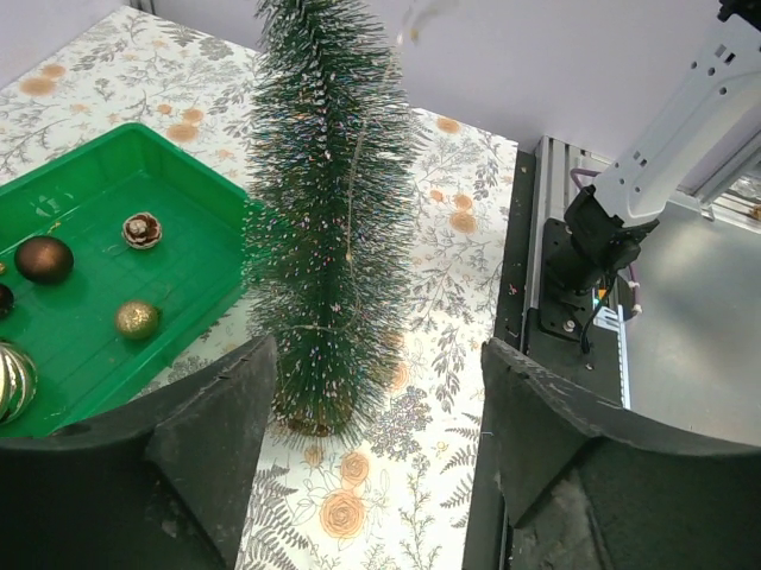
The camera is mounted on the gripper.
(1) Give the horizontal offset in the image from the fingertips to the gold ball at (x=138, y=317).
Solution: 8.9 in to the left
(2) How far must the jaws travel forward to reach the level of the gold ball at (x=138, y=317)?
Solution: 6.9 in
(3) Is the brown ball at (x=43, y=258) beyond where the jaws end up after a 6 in advance along their pointing direction?
Solution: Yes
(4) How far does the brown ball at (x=43, y=258) sit to either side of the jaws?
Solution: 12.7 in to the left
